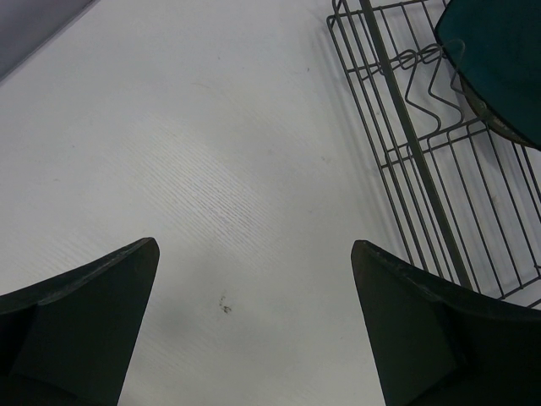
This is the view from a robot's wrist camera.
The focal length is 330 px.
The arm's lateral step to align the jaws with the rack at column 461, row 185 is 0.24 meters right.
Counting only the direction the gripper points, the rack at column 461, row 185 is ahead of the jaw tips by 0.19 meters.
